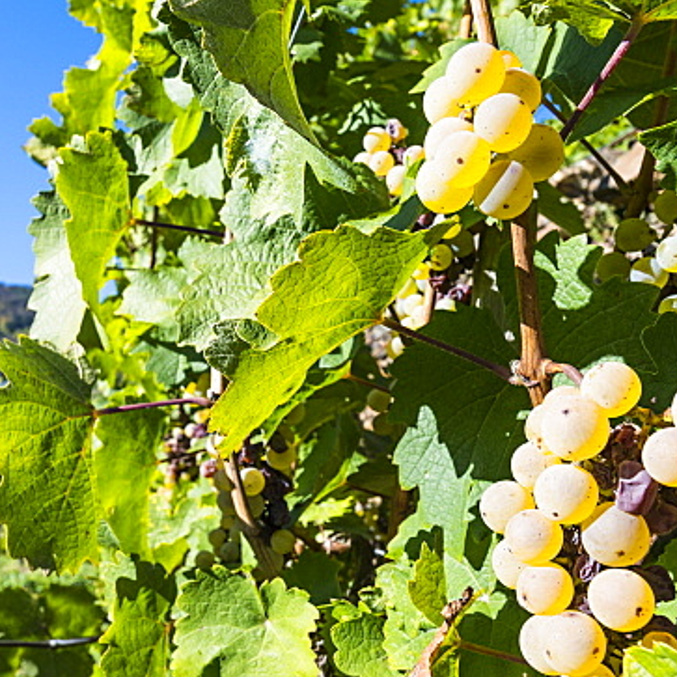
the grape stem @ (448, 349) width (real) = 3mm
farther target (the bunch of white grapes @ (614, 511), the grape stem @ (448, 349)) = the grape stem
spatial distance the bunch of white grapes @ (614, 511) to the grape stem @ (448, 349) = 69mm
